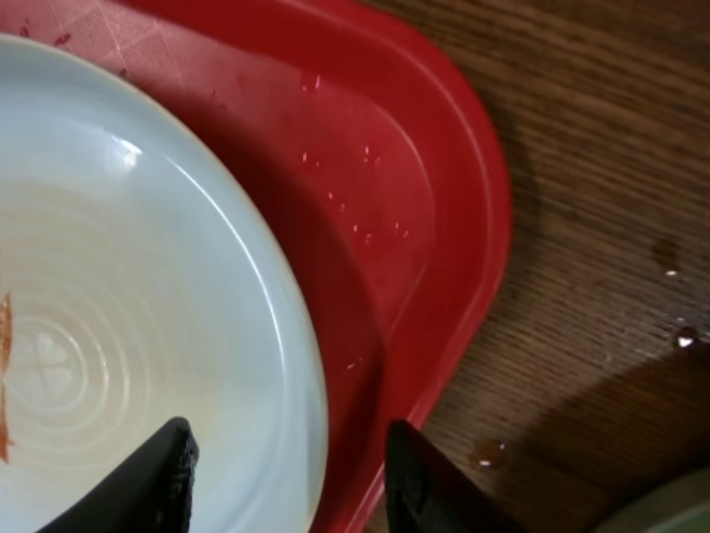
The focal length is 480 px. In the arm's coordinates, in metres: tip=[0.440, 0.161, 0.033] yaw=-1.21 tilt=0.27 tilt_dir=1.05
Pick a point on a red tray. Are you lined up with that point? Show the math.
Red tray: at (330, 105)
Where the gripper would land: (308, 376)
Offset right in the image ≈ 0.003 m
Offset up in the image ≈ 0.066 m
Image right, in the arm's axes = (cos(yaw), sin(yaw)) = (cos(-1.21), sin(-1.21)) = (0.353, -0.936)
Image up, in the arm's axes = (-sin(yaw), cos(yaw)) = (0.936, 0.353)
Move = offset right × image right + offset up × image up = 0.003 × (0.353, -0.936) + 0.066 × (0.936, 0.353) = (0.063, 0.020) m
Target = tip + move = (0.440, 0.161) + (0.063, 0.020) = (0.503, 0.181) m
Length of the move = √(0.063² + 0.020²) = 0.066 m
Lined up (within 0.02 m)? 0.066 ≥ 0.02, so no
